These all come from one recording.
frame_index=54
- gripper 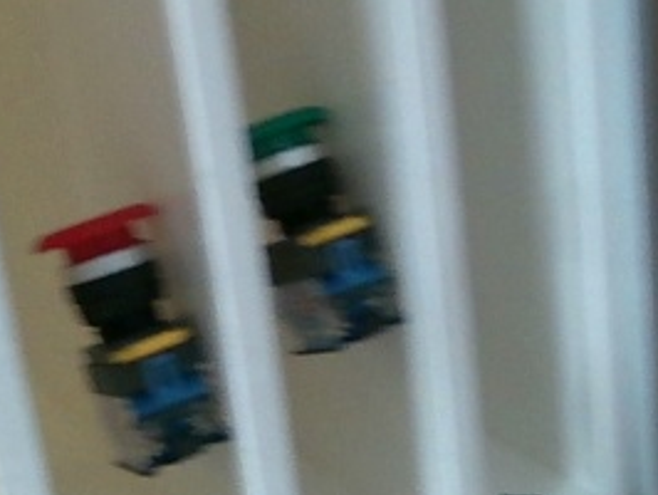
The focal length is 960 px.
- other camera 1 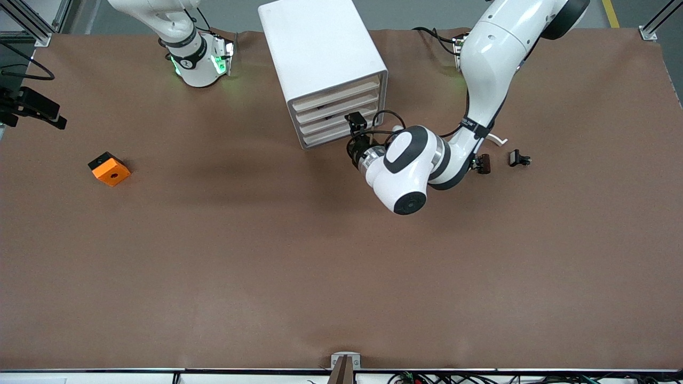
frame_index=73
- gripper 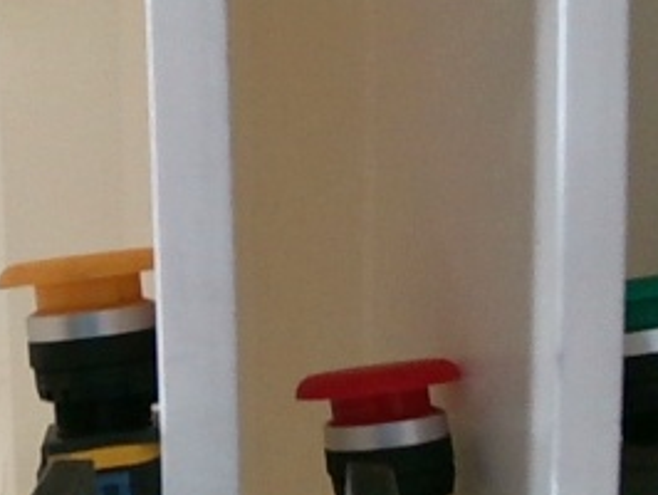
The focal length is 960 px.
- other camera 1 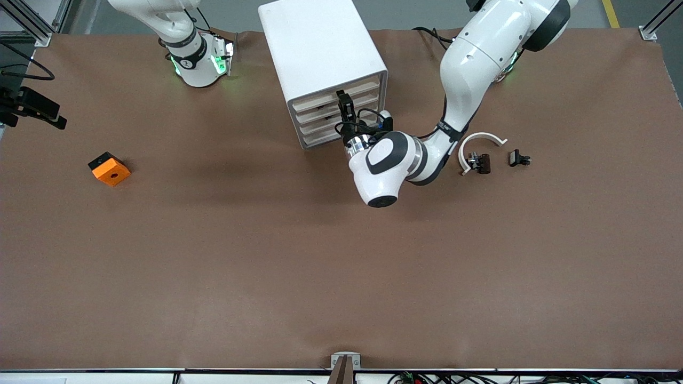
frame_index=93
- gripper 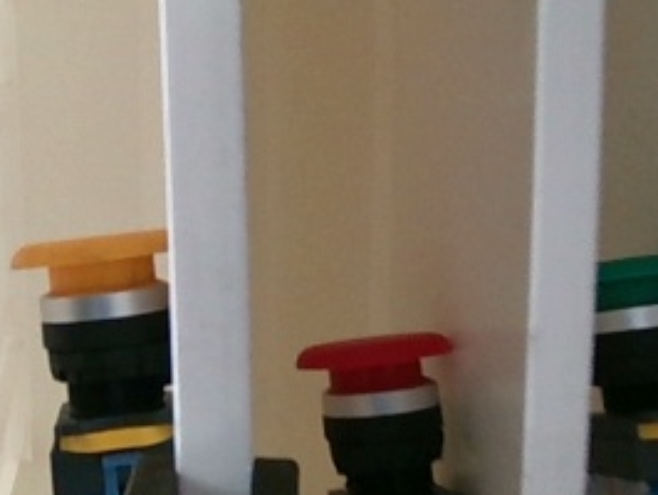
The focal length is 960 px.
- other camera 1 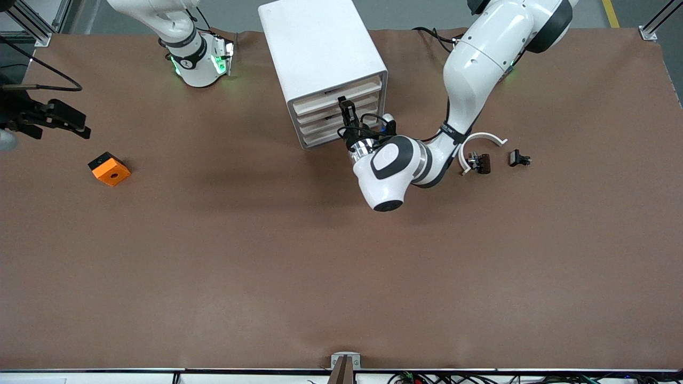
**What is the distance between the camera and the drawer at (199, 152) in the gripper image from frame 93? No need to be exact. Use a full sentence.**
The camera is separated from the drawer at (199, 152) in the gripper image from frame 93 by 0.15 meters.

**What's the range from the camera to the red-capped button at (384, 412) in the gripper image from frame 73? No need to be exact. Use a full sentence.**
From the lens, the red-capped button at (384, 412) in the gripper image from frame 73 is about 0.22 meters away.

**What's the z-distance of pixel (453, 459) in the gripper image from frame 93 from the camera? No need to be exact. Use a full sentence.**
Seen from the camera, pixel (453, 459) in the gripper image from frame 93 lies at a depth of 0.23 meters.

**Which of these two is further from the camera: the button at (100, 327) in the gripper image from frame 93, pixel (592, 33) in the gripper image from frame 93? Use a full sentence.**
Comparing pixel (592, 33) in the gripper image from frame 93 and the button at (100, 327) in the gripper image from frame 93, the more distant object is the button at (100, 327) in the gripper image from frame 93.

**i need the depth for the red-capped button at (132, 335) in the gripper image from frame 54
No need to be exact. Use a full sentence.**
Along the camera's viewing axis, the red-capped button at (132, 335) in the gripper image from frame 54 is 0.29 meters out.

